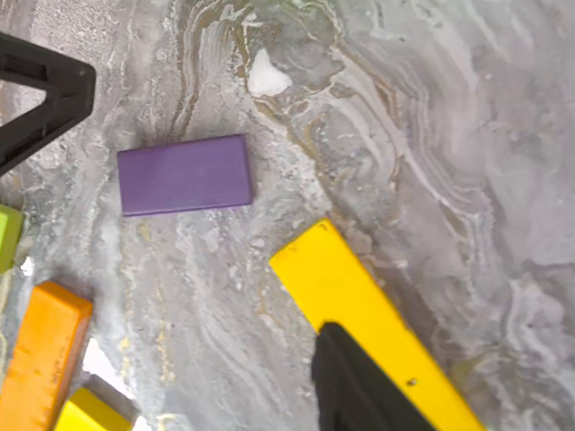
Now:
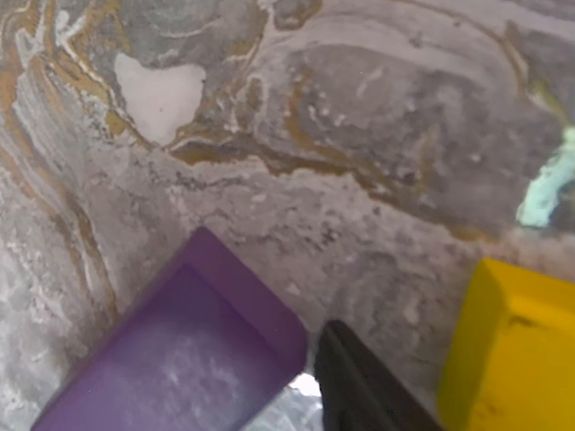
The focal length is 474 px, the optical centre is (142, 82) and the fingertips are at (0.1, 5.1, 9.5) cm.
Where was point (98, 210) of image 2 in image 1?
[205, 98]
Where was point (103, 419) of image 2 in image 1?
[155, 169]
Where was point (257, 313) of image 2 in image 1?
[246, 176]
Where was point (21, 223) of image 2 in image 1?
[165, 75]
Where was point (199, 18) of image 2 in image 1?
[305, 64]
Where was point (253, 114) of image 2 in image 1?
[296, 113]
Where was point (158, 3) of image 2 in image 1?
[294, 45]
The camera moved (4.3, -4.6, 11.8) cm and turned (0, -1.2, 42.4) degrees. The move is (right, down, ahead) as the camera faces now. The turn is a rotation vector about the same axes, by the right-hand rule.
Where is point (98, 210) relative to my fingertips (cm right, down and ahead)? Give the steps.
In image 1: (205, 98)
Lens distortion: small
Without the rotation = (205, 98) rotated by (0, 1.2, -42.4) degrees = (209, 48)
Disparity in y = 48 - 210 = -162 px
Pixels from centre = 48 - 82 = -34 px
Depth = (focal length * move down - pixels from centre * move ahead) / disparity = (474 * (-4.6) - (-34) * 11.8) / (-162) = (-2180.4 - (-401.2)) / (-162) = -1779.2 / (-162) = 11.0 cm
Right of the camera: about -1.0 cm
Down from the camera: about 2.8 cm
Offset = (right, down, depth) - fingertips = (-1.0, 2.8, 11.0) - (0.1, 5.1, 9.5) = (-1.1, -2.3, 1.5) cm
Would the fingertips close on that exact spot? no
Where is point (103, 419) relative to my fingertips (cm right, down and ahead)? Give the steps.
In image 1: (155, 169)
Lens distortion: small
Without the rotation = (155, 169) rotated by (0, 1.2, -42.4) degrees = (219, 134)
Disparity in y = 134 - 419 = -285 px
Pixels from centre = 134 - 82 = 52 px
Depth = (focal length * move down - pixels from centre * move ahead) / disparity = (474 * (-4.6) - 52 * 11.8) / (-285) = (-2180.4 - 613.6) / (-285) = -2794 / (-285) = 9.8 cm
Right of the camera: about -0.8 cm
Down from the camera: about 6.5 cm
Offset = (right, down, depth) - fingertips = (-0.8, 6.5, 9.8) - (0.1, 5.1, 9.5) = (-0.9, 1.4, 0.3) cm
Would the fingertips close on that exact spot? maybe
